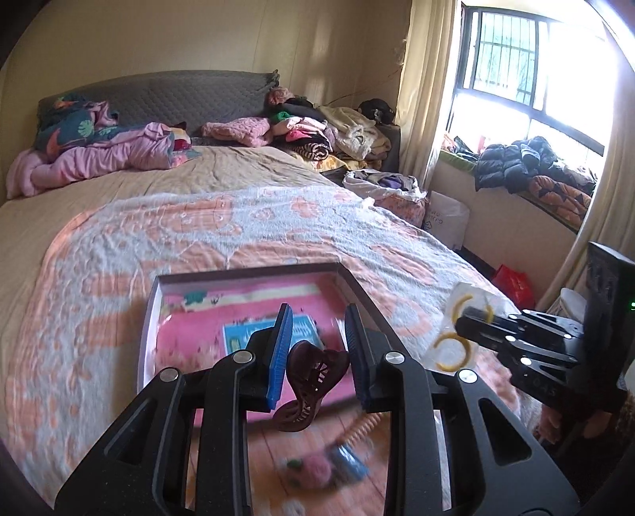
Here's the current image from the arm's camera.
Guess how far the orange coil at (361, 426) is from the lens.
Depth: 20.2 cm.
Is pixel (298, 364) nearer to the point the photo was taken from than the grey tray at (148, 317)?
Yes
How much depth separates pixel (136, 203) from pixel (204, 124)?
99.5 cm behind.
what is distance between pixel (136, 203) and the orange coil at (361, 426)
It comes to 71.0 cm.
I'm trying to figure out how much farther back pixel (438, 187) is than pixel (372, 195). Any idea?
Approximately 23.7 cm.
